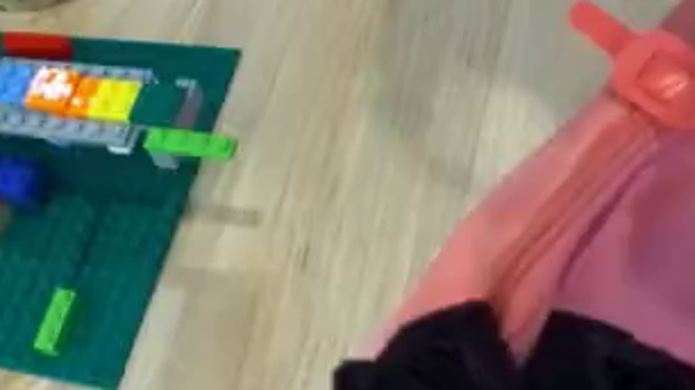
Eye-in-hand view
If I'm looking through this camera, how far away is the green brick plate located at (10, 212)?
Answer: about 13.2 inches
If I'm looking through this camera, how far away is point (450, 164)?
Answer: about 12.7 inches
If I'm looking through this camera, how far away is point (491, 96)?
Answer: about 13.2 inches
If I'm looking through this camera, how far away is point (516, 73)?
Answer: about 13.4 inches
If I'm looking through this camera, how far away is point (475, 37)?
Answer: about 13.9 inches
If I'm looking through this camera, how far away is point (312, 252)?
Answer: about 12.3 inches
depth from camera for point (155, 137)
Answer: about 11.1 inches
